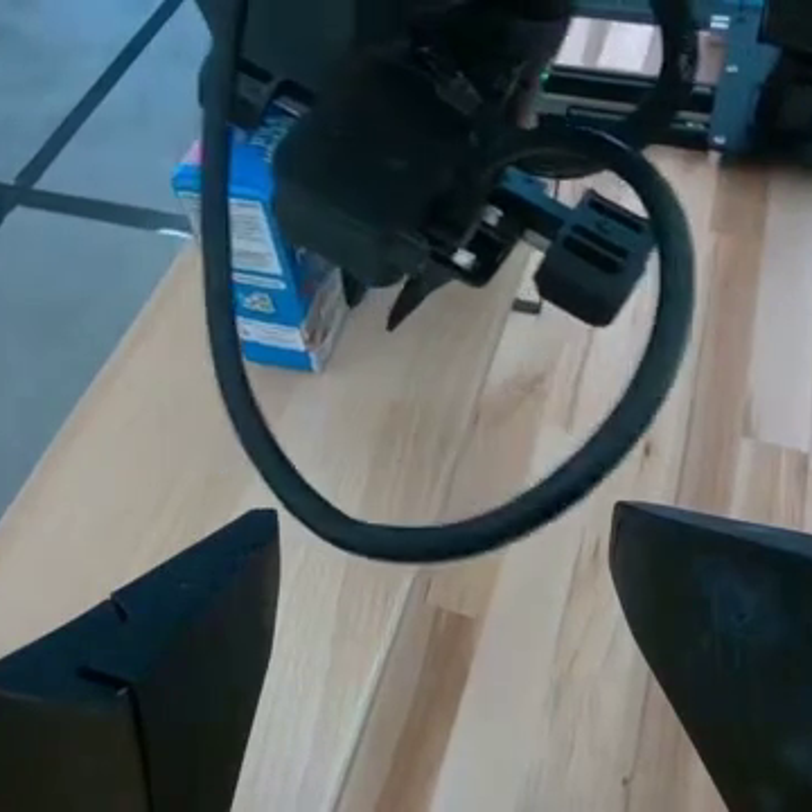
**Question:** Lateral shift needed to align the end effector with the box at [285, 278], in centimetres? No need to be exact. Use a full sentence.
**Answer:** For the fingers to line up with the box at [285, 278], the hand should shift 5cm to the left.

**Question:** How far forward of the tool tip is the box at [285, 278], along the tool axis, in centimetres? No need to be exact. Use a full sentence.
**Answer:** In the pointing direction, the distance still to close between the jaws and the box at [285, 278] is 23cm.

